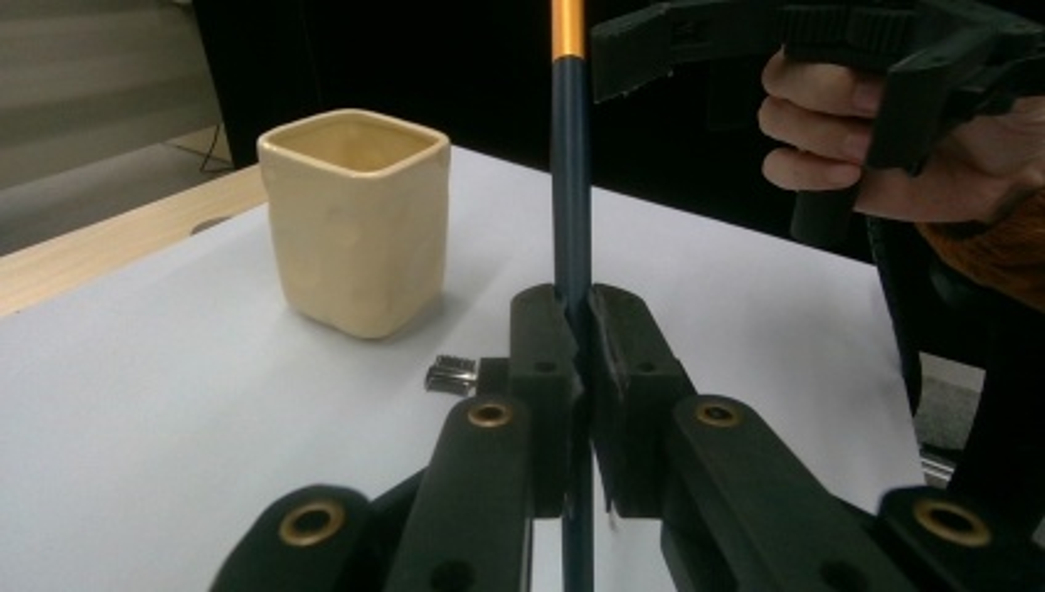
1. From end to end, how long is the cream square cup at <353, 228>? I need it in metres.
0.138 metres.
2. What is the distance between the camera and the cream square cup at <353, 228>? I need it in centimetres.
27.3 centimetres.
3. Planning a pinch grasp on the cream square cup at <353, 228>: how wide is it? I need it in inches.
3.9 inches.
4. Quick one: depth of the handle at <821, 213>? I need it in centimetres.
23.9 centimetres.
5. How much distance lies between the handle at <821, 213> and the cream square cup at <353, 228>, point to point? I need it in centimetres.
22.3 centimetres.
